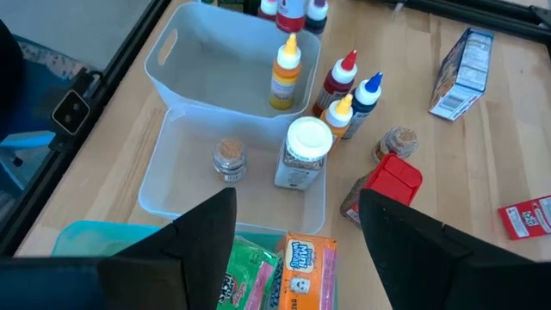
Input: To get to the red carton located at [527, 215] in this view, which way must the small jar located at [230, 150] slide, left or right?
Output: right
Input: In what sideways direction, relative to this photo, does the white-capped jar located at [308, 140] have to be moved to line up with the gripper?
Output: left
Input: Is the red carton located at [527, 215] found to the left or right of the orange carton located at [306, 271] in this wrist-cam image?
Output: right
Input: Up or down in the image: which way must the white-capped jar located at [308, 140] move to reach the red carton located at [527, 215]?
Output: down
Input: Compared with the small jar located at [230, 150], is the orange carton located at [306, 271] closer to the camera or farther from it?
Output: closer
Input: For reaching the small jar located at [230, 150], does the orange carton located at [306, 271] go up or down in the picture?
Output: up
